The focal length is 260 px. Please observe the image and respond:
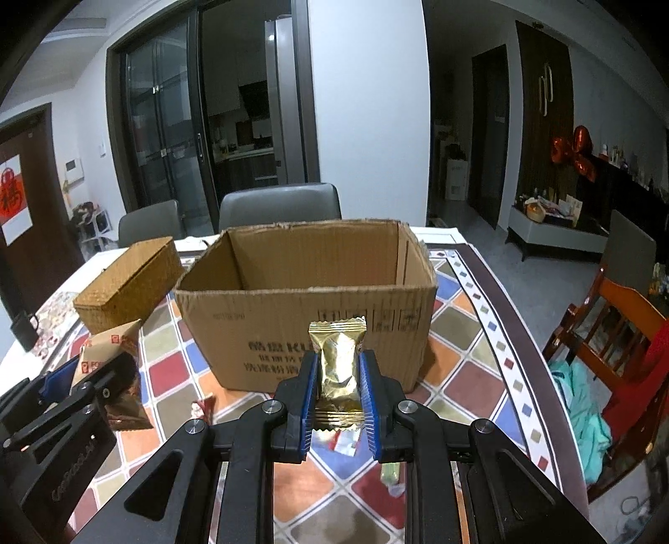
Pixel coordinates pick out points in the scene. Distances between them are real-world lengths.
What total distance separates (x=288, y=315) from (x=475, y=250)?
1.657 feet

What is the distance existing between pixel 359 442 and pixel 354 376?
175 millimetres

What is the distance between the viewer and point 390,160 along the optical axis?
48.03 inches

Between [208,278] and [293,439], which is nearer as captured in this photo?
[293,439]

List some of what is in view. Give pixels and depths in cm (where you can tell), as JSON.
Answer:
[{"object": "small gold snack packet", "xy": [338, 360], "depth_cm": 11.0}, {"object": "wooden chair", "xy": [619, 327]}]

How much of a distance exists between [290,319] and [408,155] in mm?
1289

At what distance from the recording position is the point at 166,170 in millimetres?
1365

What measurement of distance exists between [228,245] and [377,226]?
7.64 inches

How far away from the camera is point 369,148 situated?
3.901 feet

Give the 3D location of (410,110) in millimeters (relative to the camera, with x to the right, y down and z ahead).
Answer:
(367, -898, 1044)

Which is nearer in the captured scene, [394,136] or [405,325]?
[405,325]

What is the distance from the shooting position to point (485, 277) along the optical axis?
0.447 m

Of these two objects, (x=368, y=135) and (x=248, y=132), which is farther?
(x=248, y=132)

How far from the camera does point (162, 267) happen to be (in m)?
0.454

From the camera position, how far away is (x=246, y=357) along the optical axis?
236 millimetres

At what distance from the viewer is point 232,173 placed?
310.9 cm

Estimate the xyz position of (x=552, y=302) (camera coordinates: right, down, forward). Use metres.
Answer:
(1.568, 0.104, 1.403)

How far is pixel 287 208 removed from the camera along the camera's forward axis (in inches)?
27.52
